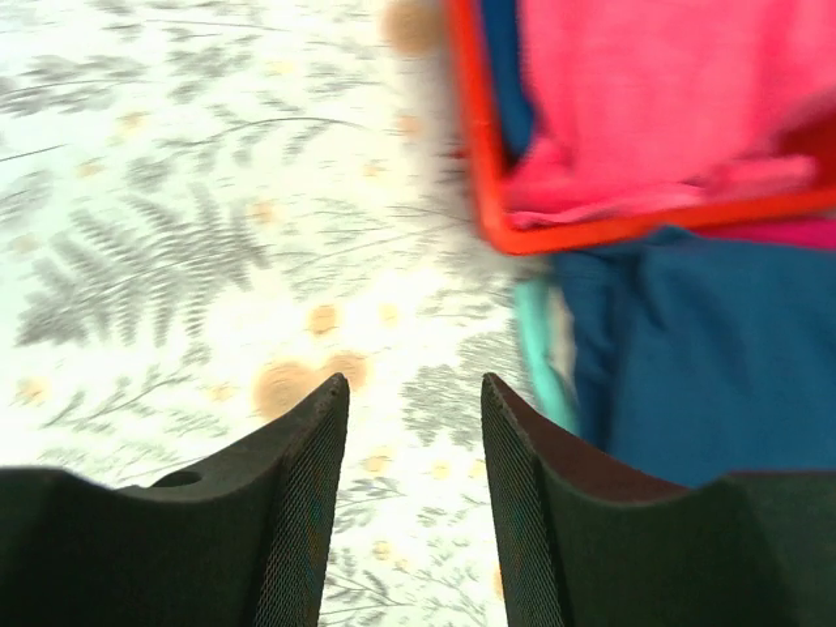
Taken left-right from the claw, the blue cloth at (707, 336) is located 0.164 m to the right.
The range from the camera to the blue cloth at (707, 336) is 0.288 m.
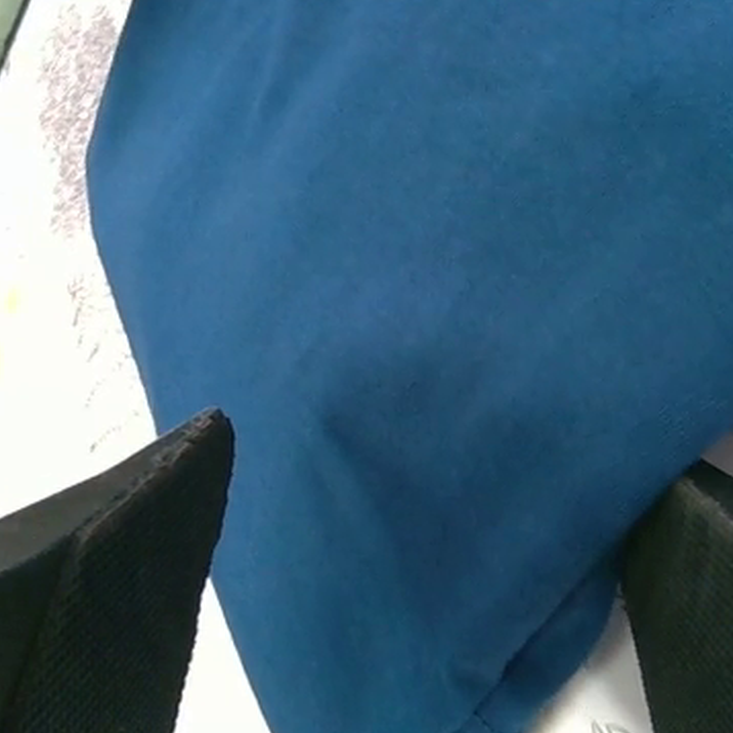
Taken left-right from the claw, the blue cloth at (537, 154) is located 0.021 m to the right.
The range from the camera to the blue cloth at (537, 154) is 0.136 m.
